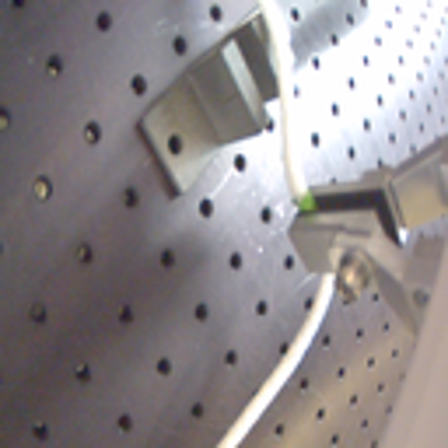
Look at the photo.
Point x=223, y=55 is 3 cm above the tabletop.
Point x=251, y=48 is 2 cm above the tabletop.
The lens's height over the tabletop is 14 cm.
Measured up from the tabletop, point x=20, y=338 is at 0 cm.
